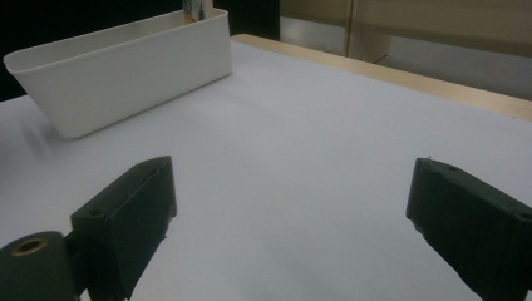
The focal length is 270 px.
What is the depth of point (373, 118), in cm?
32.6
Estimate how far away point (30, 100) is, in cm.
44.3
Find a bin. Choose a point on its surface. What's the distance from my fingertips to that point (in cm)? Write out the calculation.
Where the fingertips would meet: pixel (287, 166), depth ≈ 11.2 cm
Bin: pixel (124, 75), depth ≈ 34.4 cm
Ahead = object depth − fingertip depth = 34.4 − 11.2 = 23.2 cm
Right of the fingertips ≈ -18.7 cm
Down from the fingertips ≈ -10.1 cm
Straight-line distance = √(ahead² + right² + down²) = √(23.2² + (-18.7)² + (-10.1)²) = 31.5 cm
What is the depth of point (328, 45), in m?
2.455
